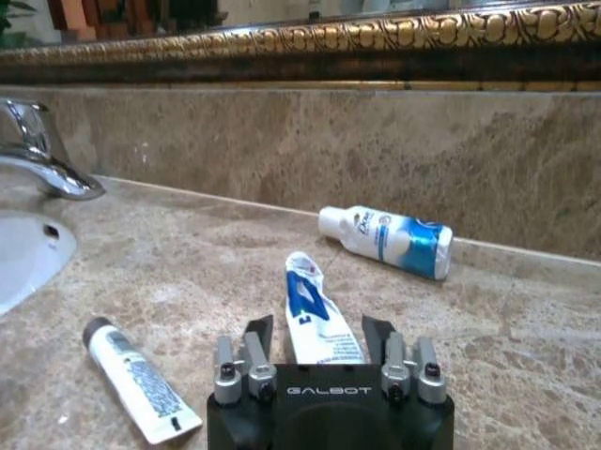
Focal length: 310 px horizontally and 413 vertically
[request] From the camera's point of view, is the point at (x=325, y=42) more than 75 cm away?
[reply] No.
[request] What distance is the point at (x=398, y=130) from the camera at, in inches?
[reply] Maybe 13.7 in.
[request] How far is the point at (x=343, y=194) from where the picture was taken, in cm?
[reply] Estimated at 39.6 cm.
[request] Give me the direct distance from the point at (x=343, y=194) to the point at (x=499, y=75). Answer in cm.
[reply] The distance is about 18.9 cm.
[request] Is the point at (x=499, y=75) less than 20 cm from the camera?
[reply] No.
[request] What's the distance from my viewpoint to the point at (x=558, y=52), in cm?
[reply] Somewhere near 26.9 cm.
